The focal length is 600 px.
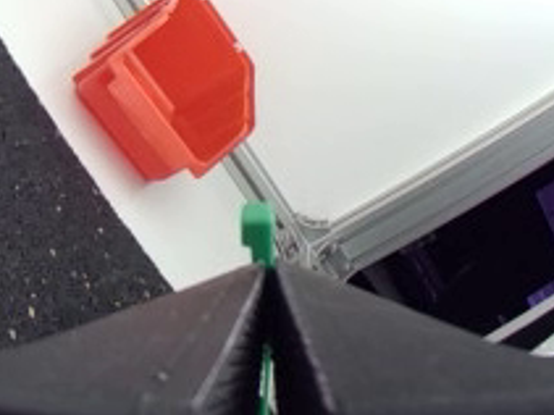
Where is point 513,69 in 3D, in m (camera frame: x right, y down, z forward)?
(0.344, -0.191, 0.798)

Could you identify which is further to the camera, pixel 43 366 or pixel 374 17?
pixel 374 17

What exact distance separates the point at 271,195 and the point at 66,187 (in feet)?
1.521

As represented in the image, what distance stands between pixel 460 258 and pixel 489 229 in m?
0.155

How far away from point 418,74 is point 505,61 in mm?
131

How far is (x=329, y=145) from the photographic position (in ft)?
2.833

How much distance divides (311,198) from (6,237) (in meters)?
0.592

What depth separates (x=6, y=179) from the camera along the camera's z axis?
1.234 feet

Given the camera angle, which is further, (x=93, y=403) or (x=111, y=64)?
(x=111, y=64)

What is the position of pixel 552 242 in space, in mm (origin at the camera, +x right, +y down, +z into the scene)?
(1018, 159, 2049)

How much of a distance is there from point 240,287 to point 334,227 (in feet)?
2.627

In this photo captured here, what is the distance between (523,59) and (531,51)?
17 millimetres

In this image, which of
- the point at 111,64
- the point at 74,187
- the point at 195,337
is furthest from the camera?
the point at 111,64

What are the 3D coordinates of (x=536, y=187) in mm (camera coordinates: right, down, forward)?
(1161, -59, 2493)

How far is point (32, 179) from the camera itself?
0.406 metres

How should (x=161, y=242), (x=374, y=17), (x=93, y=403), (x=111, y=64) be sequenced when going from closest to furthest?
1. (x=93, y=403)
2. (x=111, y=64)
3. (x=161, y=242)
4. (x=374, y=17)

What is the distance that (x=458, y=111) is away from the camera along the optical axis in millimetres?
829

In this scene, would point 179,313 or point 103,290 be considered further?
point 103,290

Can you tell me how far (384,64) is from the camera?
0.810 metres

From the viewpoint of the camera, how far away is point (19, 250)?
0.358 m

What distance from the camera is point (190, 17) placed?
0.684 metres

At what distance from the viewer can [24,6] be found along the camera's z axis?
527mm

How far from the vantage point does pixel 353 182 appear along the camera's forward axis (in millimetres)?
884
